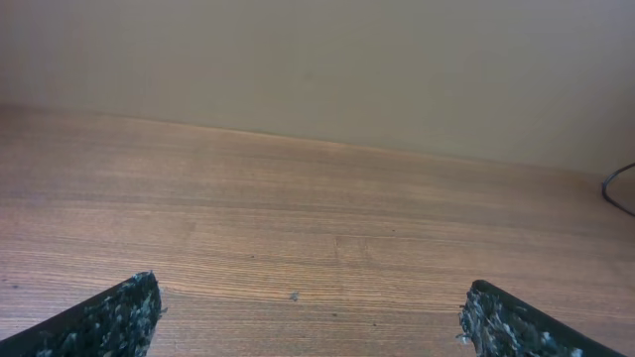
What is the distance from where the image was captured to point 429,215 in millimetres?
460

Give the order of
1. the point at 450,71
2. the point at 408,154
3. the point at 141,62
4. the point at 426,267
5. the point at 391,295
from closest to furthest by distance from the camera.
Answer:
the point at 391,295 < the point at 426,267 < the point at 141,62 < the point at 450,71 < the point at 408,154

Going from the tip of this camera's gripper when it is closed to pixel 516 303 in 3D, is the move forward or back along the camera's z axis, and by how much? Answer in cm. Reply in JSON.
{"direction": "back", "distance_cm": 2.0}

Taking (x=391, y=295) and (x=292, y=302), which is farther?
(x=391, y=295)

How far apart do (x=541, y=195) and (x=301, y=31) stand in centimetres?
51.3

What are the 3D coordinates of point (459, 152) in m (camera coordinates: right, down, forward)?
(0.294, -0.057, 0.666)

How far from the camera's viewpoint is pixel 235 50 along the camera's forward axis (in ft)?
1.778

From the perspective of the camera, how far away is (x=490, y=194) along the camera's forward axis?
0.546 metres

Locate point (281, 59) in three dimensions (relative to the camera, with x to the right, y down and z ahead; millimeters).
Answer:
(-63, -206, 555)

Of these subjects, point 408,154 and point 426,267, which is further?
point 408,154

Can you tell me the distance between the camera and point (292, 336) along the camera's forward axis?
267mm

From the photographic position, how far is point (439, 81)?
1.934ft

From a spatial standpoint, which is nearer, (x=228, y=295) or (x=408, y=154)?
(x=228, y=295)

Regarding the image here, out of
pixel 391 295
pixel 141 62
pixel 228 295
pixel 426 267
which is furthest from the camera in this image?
pixel 141 62

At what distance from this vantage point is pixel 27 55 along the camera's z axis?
0.526 meters

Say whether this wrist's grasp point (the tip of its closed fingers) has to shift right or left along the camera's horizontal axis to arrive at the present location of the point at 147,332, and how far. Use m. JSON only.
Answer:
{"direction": "left", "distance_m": 0.046}

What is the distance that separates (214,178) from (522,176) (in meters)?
0.585

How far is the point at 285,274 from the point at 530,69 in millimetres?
582

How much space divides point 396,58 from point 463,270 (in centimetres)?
37.4

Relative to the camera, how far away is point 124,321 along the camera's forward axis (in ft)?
0.257

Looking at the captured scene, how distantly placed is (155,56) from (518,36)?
62.7 cm

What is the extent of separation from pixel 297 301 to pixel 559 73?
63.6cm

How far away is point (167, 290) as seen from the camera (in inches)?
11.27

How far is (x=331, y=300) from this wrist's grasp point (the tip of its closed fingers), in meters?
0.227

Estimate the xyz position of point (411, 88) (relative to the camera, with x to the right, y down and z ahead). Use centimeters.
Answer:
(17.2, -16.8, 59.3)

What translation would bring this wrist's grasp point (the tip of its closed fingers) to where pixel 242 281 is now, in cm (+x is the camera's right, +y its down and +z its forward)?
(-7.2, 6.4, 21.3)

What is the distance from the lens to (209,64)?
1.809 feet
